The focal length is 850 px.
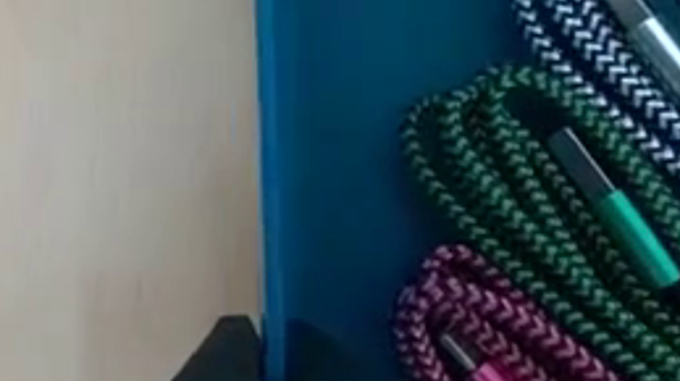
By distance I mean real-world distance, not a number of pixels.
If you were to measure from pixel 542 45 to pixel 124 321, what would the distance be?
0.09 meters

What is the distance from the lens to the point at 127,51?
0.15 meters

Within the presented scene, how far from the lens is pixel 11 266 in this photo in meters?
0.15

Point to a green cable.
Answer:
(589, 224)

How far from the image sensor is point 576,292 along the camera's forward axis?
5.67 inches

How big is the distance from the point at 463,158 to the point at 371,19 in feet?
0.09

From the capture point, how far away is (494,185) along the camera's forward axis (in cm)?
14.4

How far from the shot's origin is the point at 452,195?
146 millimetres

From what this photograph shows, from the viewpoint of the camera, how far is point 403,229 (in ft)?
0.48

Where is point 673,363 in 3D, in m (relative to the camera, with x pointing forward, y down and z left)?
(0.143, 0.027, -0.051)

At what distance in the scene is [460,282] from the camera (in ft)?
0.47

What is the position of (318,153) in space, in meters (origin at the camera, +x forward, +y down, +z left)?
(0.146, -0.006, 0.004)

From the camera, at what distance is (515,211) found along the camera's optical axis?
0.14 meters
